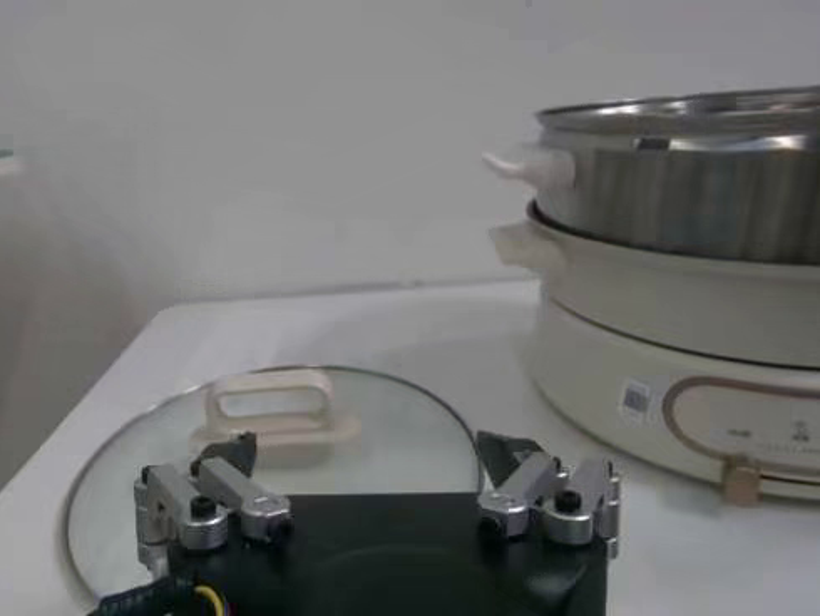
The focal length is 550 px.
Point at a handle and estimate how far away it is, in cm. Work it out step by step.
Pixel: (544, 168)
Endpoints: (491, 168), (574, 168)
Apparent span = 574 - 491 = 83 px
Actual span ≈ 5.3 cm
Distance from the camera = focal length · actual span / apparent span = 550 · 5.3 / 83 = 35.1 cm
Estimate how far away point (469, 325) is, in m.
0.595
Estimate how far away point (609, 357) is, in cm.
35.0
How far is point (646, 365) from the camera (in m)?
0.331
